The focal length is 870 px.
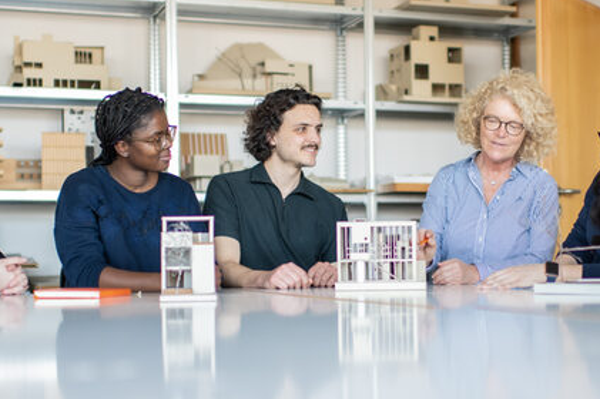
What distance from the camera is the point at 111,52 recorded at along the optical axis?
4741mm

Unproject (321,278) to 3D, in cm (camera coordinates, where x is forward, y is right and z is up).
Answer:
(222, 6, -20)

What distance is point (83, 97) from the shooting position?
4.33 m

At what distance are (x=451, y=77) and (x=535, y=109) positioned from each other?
2179mm

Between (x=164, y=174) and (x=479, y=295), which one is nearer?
(x=479, y=295)

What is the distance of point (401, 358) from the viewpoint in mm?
588

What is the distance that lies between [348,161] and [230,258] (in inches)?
97.1

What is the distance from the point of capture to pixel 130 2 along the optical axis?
14.9 feet

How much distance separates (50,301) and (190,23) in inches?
137

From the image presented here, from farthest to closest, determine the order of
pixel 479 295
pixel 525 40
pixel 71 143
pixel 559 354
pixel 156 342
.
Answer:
pixel 525 40
pixel 71 143
pixel 479 295
pixel 156 342
pixel 559 354

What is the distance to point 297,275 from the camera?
2.09m

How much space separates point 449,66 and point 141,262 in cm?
277

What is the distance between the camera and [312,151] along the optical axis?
2896 millimetres

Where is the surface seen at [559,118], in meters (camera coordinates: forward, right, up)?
(4.47, 1.36, 0.42)

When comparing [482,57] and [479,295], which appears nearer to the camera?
[479,295]

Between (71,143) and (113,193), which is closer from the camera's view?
(113,193)

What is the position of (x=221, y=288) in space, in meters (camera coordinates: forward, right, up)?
(2.38, -0.21, -0.24)

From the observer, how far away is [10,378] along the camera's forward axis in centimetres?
54

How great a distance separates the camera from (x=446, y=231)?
8.90 feet

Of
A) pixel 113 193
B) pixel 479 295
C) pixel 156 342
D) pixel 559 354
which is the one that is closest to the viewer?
pixel 559 354

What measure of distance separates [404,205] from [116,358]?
14.8 feet

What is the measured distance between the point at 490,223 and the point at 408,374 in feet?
7.20

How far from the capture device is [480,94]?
117 inches
